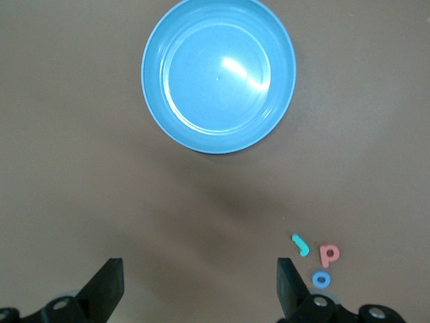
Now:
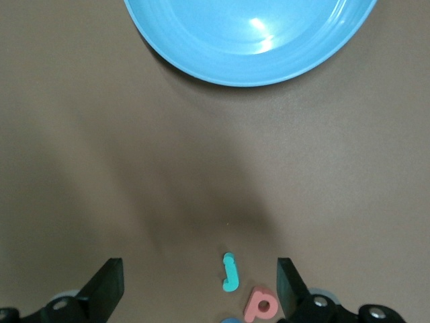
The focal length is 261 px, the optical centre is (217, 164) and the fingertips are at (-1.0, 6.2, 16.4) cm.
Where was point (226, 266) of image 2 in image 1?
[296, 242]
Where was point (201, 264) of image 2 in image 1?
[281, 247]
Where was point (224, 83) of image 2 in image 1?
[242, 148]
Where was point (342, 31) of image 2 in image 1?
[289, 80]
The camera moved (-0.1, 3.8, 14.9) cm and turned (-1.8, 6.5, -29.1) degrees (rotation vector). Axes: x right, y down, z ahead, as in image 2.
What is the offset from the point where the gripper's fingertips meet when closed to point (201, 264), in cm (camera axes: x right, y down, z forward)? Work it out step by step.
In image 1: (281, 247)
Lens distortion: small, but the point shifts too little to triangulate reliably
Depth ≈ 24.0 cm
Right of the camera = (x - centre x) × depth / focal length = (201 - 217) × 24.0 / 261 = -1.5 cm
Down from the camera = (y - centre y) × depth / focal length = (264 - 164) × 24.0 / 261 = 9.2 cm
From the fingertips = (right, down, depth) - fingertips = (-1.5, 9.2, 24.0) - (-1.0, 6.2, 16.4) = (-0.5, 3.0, 7.6) cm
Between the fingers? no
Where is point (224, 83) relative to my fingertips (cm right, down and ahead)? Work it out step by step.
In image 1: (242, 148)
Lens distortion: small
Without the rotation = (242, 148) rotated by (1.8, -6.5, 29.1) degrees = (220, 147)
Shift in y = 147 - 83 = 64 px
Pixels from centre = 147 - 164 = -17 px
Depth = (focal length × move down - pixels from centre × move ahead) / shift = (261 × 3.8 - (-17) × 14.9) / 64 = (991.8 - (-253.3)) / 64 = 1245.1 / 64 = 19.5 cm
Right of the camera = (x - centre x) × depth / focal length = (224 - 217) × 19.5 / 261 = 0.5 cm
Down from the camera = (y - centre y) × depth / focal length = (83 - 164) × 19.5 / 261 = -6.1 cm
From the fingertips = (right, down, depth) - fingertips = (0.5, -6.1, 19.5) - (-1.0, 6.2, 16.4) = (1.5, -12.3, 3.1) cm
Between the fingers? no
